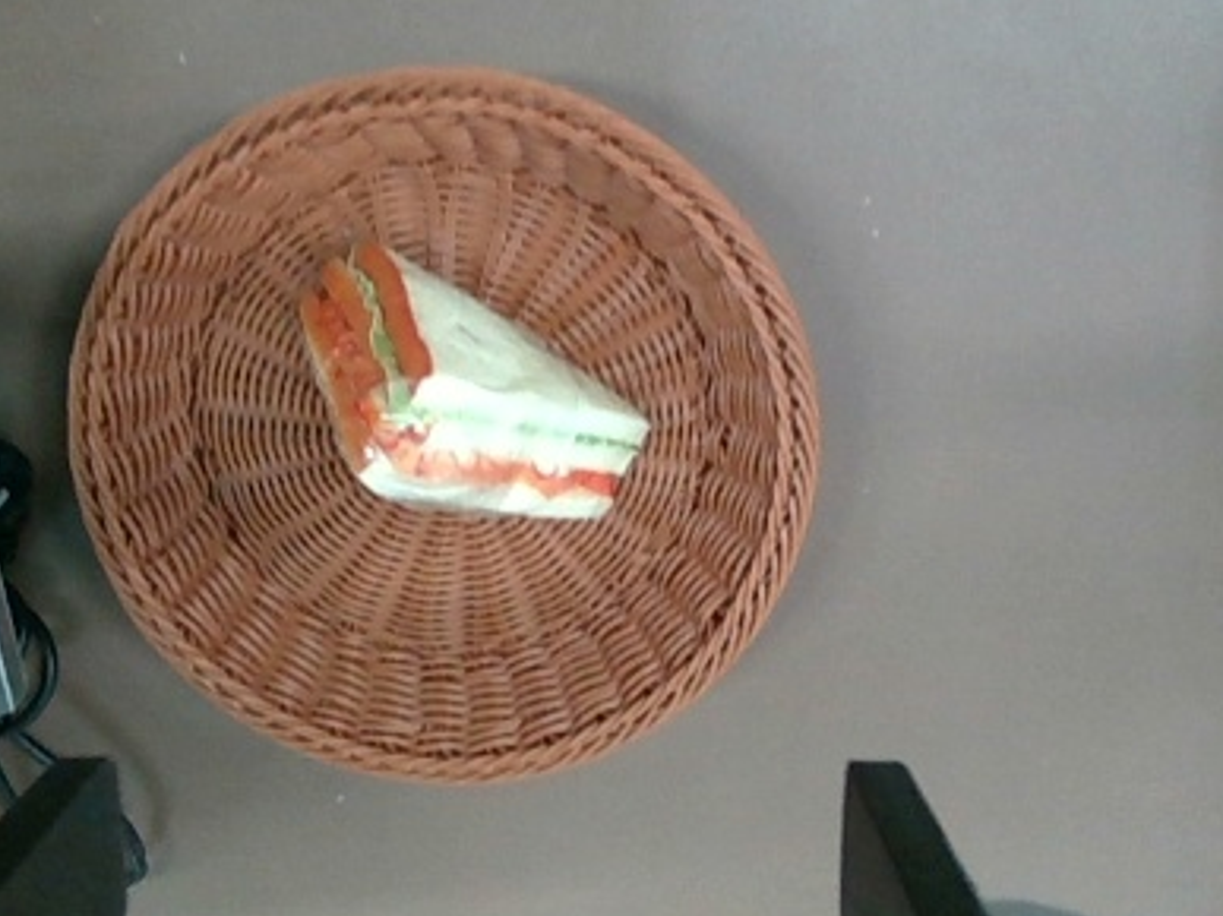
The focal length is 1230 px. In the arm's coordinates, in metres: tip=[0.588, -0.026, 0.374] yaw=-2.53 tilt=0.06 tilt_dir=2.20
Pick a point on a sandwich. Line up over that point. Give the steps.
Sandwich: pixel (456, 396)
Where the gripper would land: (547, 326)
Error right in the picture: about -0.027 m
Error up in the picture: about -0.003 m
Picture right, in the arm's axes = (cos(yaw), sin(yaw)) = (cos(-2.53), sin(-2.53)) = (-0.819, -0.574)
Picture up, in the arm's axes = (-sin(yaw), cos(yaw)) = (0.574, -0.819)
Move = error right * picture right + error up * picture up = -0.027 * (-0.819, -0.574) + (-0.003) * (0.574, -0.819) = (0.020, 0.018) m
Target = tip + move = (0.588, -0.026) + (0.020, 0.018) = (0.608, -0.008) m
Length of the move = sqrt(0.020^2 + 0.018^2) = 0.027 m
Already lined up (within 0.02 m)? 0.027 >= 0.02, so no
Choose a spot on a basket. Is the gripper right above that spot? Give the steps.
Basket: pixel (197, 595)
Where the gripper would land: (547, 326)
Error right in the picture: about -0.147 m
Error up in the picture: about -0.109 m
Picture right, in the arm's axes = (cos(yaw), sin(yaw)) = (cos(-2.53), sin(-2.53)) = (-0.819, -0.574)
Picture up, in the arm's axes = (-sin(yaw), cos(yaw)) = (0.574, -0.819)
Move = error right * picture right + error up * picture up = -0.147 * (-0.819, -0.574) + (-0.109) * (0.574, -0.819) = (0.058, 0.174) m
Target = tip + move = (0.588, -0.026) + (0.058, 0.174) = (0.646, 0.148) m
Length of the move = sqrt(0.058^2 + 0.174^2) = 0.183 m
Lined up (within 0.02 m)? 0.183 >= 0.02, so no
